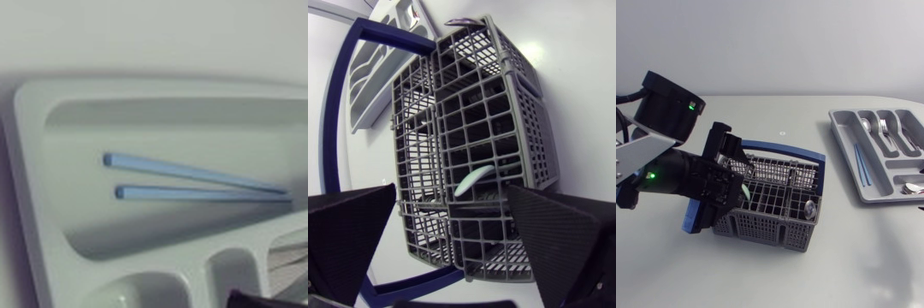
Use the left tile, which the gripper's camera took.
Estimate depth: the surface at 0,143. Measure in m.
0.213 m
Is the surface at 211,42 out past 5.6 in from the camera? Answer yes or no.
Yes
